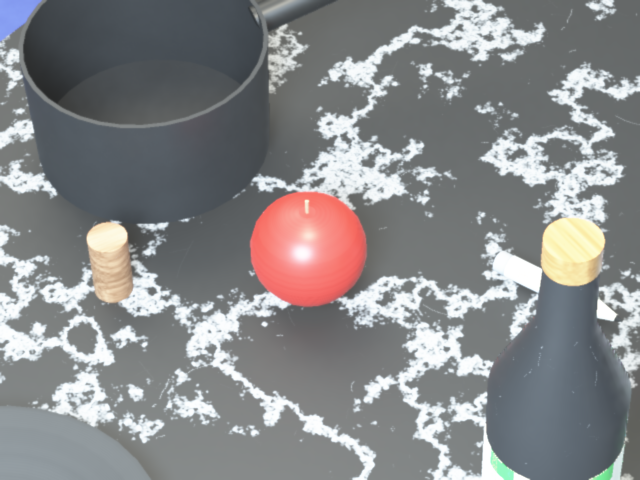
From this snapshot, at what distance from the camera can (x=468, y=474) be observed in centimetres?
133.8

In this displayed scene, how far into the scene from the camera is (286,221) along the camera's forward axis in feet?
4.566

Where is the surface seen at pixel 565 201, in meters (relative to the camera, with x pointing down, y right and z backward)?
(-0.027, 0.169, -1.493)

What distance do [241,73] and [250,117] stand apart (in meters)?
0.103

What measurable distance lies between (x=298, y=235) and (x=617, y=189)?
0.250 meters

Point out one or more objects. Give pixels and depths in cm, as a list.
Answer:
- bottle (559, 375): 110.4 cm
- cylinder (110, 262): 141.0 cm

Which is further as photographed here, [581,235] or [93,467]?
[93,467]

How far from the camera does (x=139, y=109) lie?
5.109 feet

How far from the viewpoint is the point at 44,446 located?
133.9cm

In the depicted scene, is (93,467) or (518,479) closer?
(518,479)

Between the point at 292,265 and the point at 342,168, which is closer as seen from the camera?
the point at 292,265

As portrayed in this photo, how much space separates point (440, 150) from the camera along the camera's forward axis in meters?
1.529

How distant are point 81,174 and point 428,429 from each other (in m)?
0.301

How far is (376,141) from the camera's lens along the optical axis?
153.6 cm

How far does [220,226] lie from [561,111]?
26.5 centimetres

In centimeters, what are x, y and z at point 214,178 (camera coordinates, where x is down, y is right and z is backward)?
(-4.2, -7.2, -147.3)

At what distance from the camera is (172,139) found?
4.682ft

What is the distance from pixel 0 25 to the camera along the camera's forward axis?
299.3 centimetres
